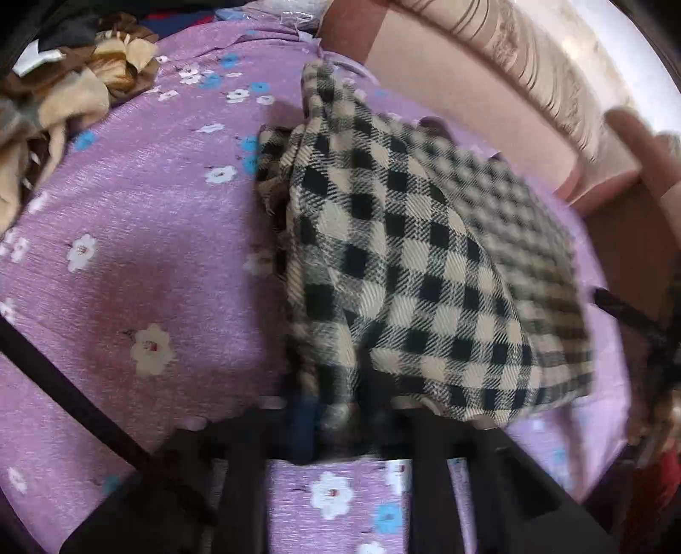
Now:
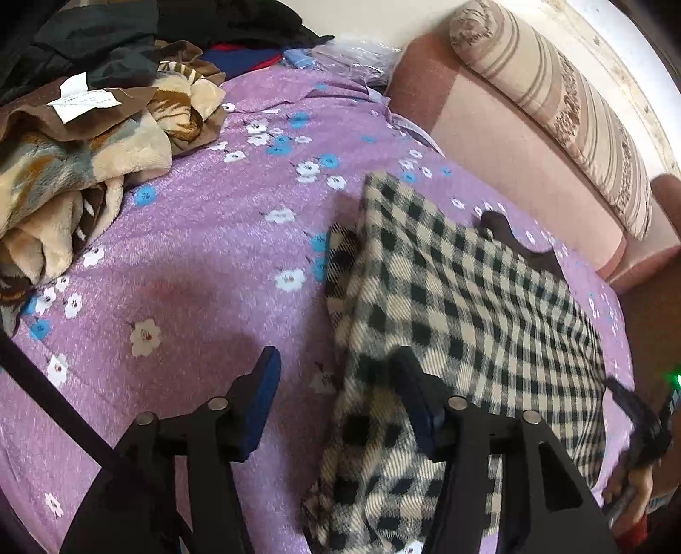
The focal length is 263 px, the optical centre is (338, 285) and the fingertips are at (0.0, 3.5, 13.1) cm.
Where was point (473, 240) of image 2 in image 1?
[419, 136]
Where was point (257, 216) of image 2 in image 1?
[188, 132]
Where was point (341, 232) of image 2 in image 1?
[271, 129]
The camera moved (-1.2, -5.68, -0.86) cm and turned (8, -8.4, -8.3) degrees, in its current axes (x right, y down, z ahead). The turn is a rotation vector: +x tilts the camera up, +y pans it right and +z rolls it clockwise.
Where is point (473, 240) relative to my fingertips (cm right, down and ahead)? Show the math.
Match in image 1: (419, 136)
Lens distortion: too large to triangulate
Estimated depth ≈ 21.0 cm
Right of the camera ≈ 12.0 cm
Down from the camera ≈ -4.0 cm
From the fingertips = (right, down, depth) - fingertips = (12.0, -4.0, 21.0) - (0.0, 3.5, 13.1) = (12.0, -7.5, 7.9) cm
Between the fingers? no
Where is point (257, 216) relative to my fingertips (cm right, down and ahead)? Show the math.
Match in image 1: (188, 132)
Lens distortion: too large to triangulate
Estimated depth ≈ 19.6 cm
Right of the camera ≈ -6.4 cm
Down from the camera ≈ -5.4 cm
From the fingertips = (right, down, depth) - fingertips = (-6.4, -5.4, 19.6) - (0.0, 3.5, 13.1) = (-6.4, -8.9, 6.5) cm
Between the fingers? no
